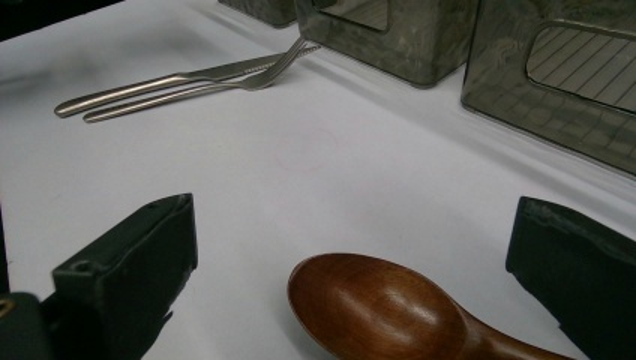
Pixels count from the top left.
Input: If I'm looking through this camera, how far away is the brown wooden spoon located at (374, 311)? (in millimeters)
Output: approximately 114 mm
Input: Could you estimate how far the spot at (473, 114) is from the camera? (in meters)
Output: approximately 0.199 m
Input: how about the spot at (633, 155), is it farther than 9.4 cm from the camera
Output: yes
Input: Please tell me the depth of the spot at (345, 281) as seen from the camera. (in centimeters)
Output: approximately 12.2 cm
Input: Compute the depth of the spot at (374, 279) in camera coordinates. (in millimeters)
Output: approximately 121 mm
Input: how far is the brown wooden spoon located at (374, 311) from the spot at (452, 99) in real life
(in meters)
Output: approximately 0.154 m
